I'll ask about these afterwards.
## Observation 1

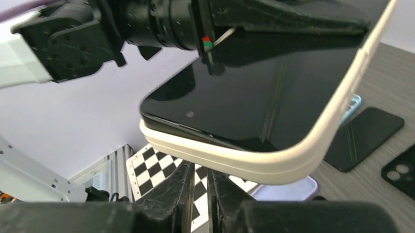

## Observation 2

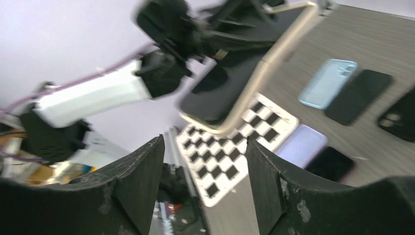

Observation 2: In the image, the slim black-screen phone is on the right.
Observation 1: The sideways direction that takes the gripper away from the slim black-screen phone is left.
